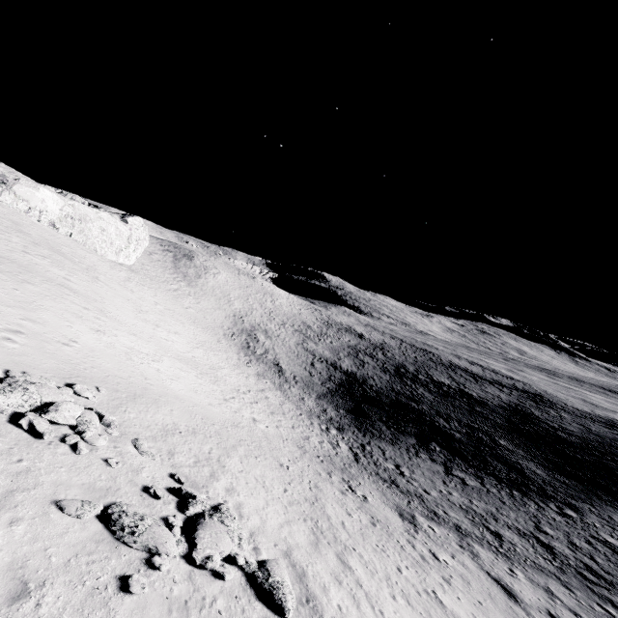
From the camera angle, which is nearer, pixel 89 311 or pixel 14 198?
pixel 89 311

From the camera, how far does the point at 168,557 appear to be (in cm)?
830

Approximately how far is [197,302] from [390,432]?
39.3 metres

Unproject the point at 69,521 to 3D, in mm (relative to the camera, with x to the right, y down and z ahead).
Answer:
(-5955, 5284, 7668)

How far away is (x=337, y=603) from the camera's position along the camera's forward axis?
9.98 meters

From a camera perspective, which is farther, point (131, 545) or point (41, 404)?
point (41, 404)

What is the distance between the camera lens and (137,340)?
2511 centimetres

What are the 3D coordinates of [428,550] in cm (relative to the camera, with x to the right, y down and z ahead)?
(661, 1341, 1712)

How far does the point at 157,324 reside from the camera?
35344mm

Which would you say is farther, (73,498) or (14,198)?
(14,198)

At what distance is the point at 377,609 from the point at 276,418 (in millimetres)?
22765

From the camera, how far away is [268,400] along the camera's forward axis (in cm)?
3734

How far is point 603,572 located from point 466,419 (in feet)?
94.0

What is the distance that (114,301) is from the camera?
30047mm

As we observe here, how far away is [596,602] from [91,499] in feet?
83.3

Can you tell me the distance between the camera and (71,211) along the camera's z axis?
1601 inches

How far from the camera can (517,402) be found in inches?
2405

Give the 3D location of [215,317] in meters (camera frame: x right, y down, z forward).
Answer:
(-17.07, 1.50, 56.59)

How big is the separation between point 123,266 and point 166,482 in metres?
45.0

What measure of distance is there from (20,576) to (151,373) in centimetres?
1647

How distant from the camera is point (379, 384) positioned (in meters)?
56.9

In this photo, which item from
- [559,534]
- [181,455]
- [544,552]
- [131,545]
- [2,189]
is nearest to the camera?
[131,545]

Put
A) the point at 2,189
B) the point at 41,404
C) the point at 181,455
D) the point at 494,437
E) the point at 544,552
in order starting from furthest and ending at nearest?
the point at 494,437 → the point at 2,189 → the point at 544,552 → the point at 181,455 → the point at 41,404
